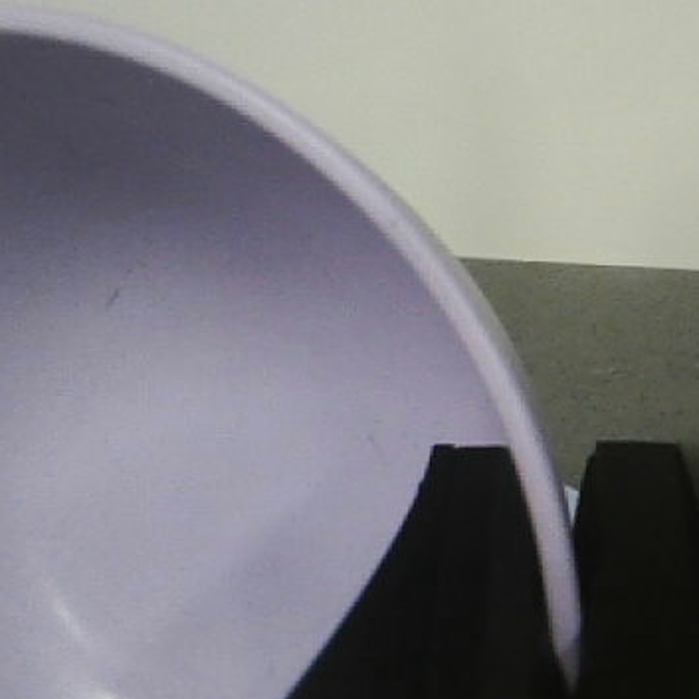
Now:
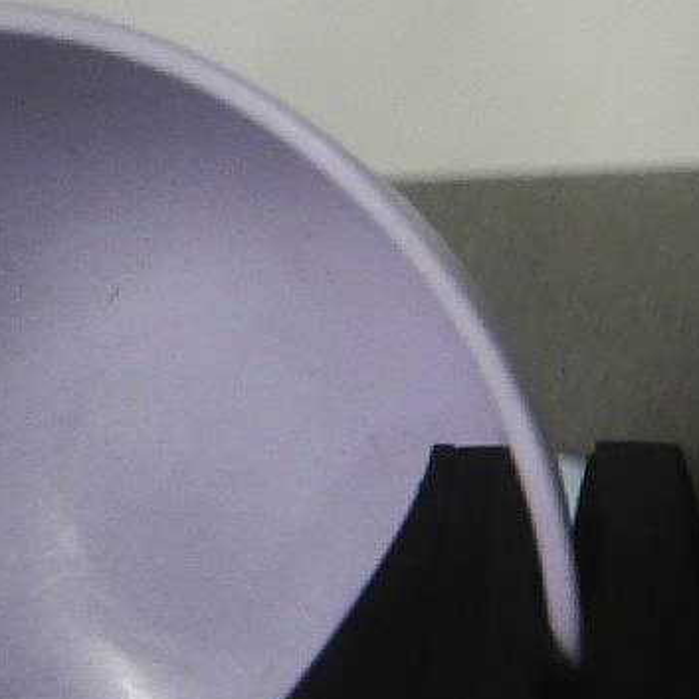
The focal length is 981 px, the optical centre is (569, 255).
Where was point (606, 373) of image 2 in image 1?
[577, 422]
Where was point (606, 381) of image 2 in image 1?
[577, 428]
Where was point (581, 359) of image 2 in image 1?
[556, 410]
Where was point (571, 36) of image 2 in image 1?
[569, 149]
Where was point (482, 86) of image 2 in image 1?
[488, 181]
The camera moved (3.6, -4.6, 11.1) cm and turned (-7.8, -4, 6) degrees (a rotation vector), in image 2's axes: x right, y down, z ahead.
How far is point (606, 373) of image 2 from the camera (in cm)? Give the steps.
Match in image 1: (577, 422)
Lens distortion: small
Corrected for the turn = (577, 422) rotated by (7.8, 4, -6) degrees = (655, 282)
Disparity in y = 282 − 373 = -91 px
Pixels from centre = 282 − 255 = 27 px
Depth = (focal length × move down − pixels from centre × move ahead) / disparity = (981 × (-4.6) − 27 × 11.1) / (-91) = (-4512.6 − 299.7) / (-91) = -4812.3 / (-91) = 52.9 cm
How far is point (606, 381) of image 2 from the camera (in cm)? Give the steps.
Match in image 1: (577, 428)
Lens distortion: small
Corrected for the turn = (577, 428) rotated by (7.8, 4, -6) degrees = (656, 288)
Disparity in y = 288 − 381 = -93 px
Pixels from centre = 288 − 255 = 33 px
Depth = (focal length × move down − pixels from centre × move ahead) / disparity = (981 × (-4.6) − 33 × 11.1) / (-93) = (-4512.6 − 366.3) / (-93) = -4878.9 / (-93) = 52.5 cm
